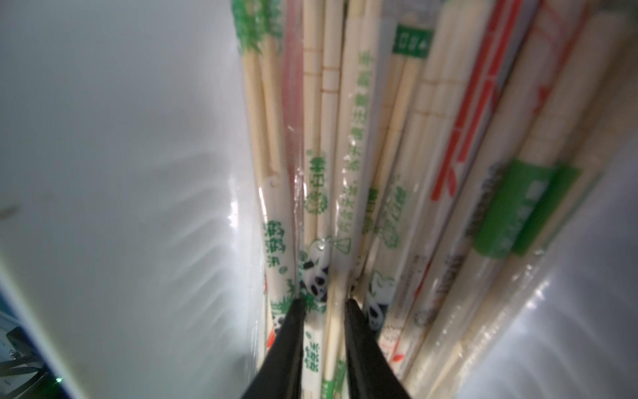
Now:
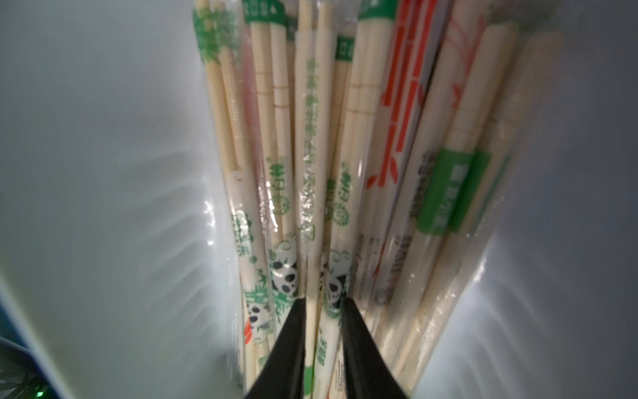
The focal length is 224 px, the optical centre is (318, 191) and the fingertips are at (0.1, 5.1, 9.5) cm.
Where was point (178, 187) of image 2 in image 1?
[201, 189]
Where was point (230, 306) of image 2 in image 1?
[252, 313]
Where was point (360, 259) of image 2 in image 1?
[402, 277]
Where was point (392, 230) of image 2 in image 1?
[442, 247]
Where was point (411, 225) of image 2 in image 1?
[465, 244]
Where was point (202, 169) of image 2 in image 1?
[229, 169]
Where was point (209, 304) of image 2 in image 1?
[229, 308]
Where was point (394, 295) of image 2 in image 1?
[438, 317]
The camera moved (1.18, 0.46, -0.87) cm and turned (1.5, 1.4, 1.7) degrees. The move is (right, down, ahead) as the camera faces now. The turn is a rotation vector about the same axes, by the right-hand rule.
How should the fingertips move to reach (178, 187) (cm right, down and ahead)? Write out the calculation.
In image 1: (201, 189)
Lens distortion: small
Corrected for the turn = (201, 189) rotated by (-1.5, -1.4, -1.7) degrees = (194, 198)
Disparity in x = 194 - 178 = 16 px
Pixels from centre = 194 - 318 = -124 px
Depth = (focal length * move right - pixels from centre * move ahead) / disparity = (224 * 1.18 - (-124) * (-0.87)) / 16 = (264.32 - 107.88) / 16 = 156.44 / 16 = 9.8 cm
Right of the camera = (x - centre x) * depth / focal length = (178 - 318) * 9.8 / 224 = -6.1 cm
Down from the camera = (y - centre y) * depth / focal length = (187 - 191) * 9.8 / 224 = -0.2 cm
Offset = (right, down, depth) - fingertips = (-6.1, -0.2, 9.8) - (0.1, 5.1, 9.5) = (-6.2, -5.3, 0.3) cm
Is that point where the fingertips would close? no
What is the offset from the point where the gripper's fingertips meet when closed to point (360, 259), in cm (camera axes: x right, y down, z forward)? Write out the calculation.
In image 1: (402, 277)
Lens distortion: small
Corrected for the turn = (402, 277) rotated by (-1.5, -1.4, -1.7) degrees = (399, 281)
Disparity in x = 399 - 360 = 39 px
Pixels from centre = 399 - 318 = 81 px
Depth = (focal length * move right - pixels from centre * move ahead) / disparity = (224 * 1.18 - 81 * (-0.87)) / 39 = (264.32 - (-70.47)) / 39 = 334.79 / 39 = 8.6 cm
Right of the camera ≈ 1.6 cm
Down from the camera ≈ 2.4 cm
Offset = (right, down, depth) - fingertips = (1.6, 2.4, 8.6) - (0.1, 5.1, 9.5) = (1.5, -2.7, -0.9) cm
Is that point where the fingertips would close? no
